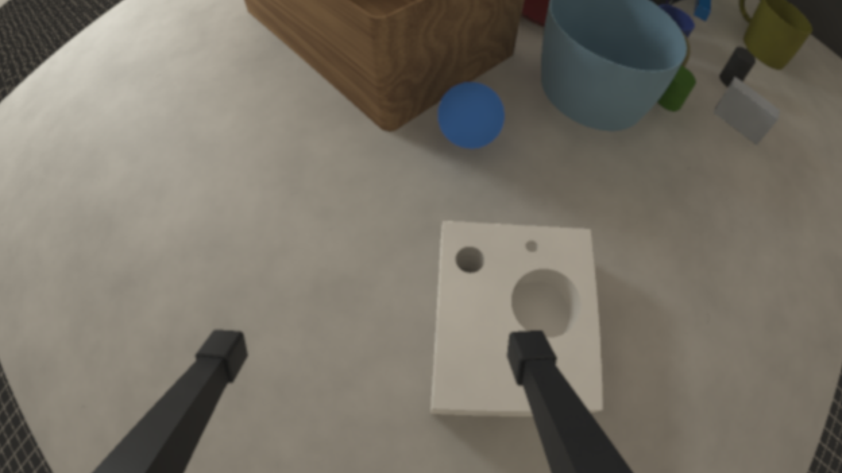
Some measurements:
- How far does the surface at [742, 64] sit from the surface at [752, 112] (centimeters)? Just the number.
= 7.2
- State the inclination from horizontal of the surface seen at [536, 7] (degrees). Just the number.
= 0
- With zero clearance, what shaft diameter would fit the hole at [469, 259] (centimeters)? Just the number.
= 1.9
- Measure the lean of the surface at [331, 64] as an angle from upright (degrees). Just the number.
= 0
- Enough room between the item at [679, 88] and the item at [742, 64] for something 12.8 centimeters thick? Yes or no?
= No
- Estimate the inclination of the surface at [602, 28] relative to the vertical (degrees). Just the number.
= 7
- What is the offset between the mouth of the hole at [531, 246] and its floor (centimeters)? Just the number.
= 0.4
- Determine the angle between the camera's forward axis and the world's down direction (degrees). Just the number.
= 26
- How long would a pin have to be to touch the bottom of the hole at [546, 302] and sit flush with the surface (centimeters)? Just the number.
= 2.5
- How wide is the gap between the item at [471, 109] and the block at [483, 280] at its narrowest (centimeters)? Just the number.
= 8.1
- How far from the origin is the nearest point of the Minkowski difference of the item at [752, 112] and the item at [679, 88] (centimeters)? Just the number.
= 4.2
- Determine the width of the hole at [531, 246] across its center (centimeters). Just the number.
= 0.9
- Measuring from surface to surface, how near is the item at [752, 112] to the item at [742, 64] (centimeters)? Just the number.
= 4.6
